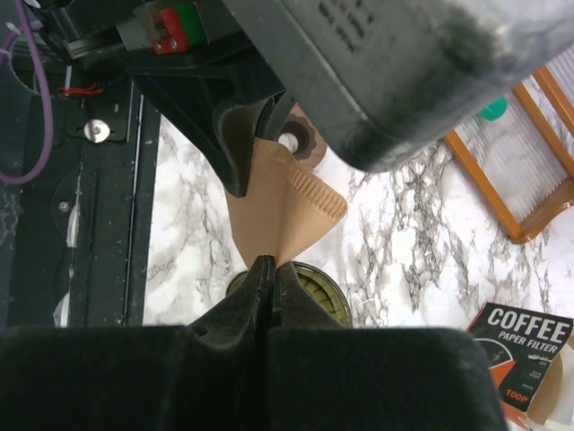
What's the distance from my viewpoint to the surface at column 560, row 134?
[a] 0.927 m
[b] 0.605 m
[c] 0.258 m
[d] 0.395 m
[b]
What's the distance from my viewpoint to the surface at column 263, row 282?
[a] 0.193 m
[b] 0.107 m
[b]
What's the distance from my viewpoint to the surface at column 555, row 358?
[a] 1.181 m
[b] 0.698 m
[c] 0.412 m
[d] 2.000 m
[c]
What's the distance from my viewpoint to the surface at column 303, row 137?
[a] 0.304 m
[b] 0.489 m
[b]
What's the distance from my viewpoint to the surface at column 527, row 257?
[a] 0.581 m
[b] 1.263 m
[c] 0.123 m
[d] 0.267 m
[a]
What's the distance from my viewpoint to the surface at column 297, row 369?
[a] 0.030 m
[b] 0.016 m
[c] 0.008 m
[a]
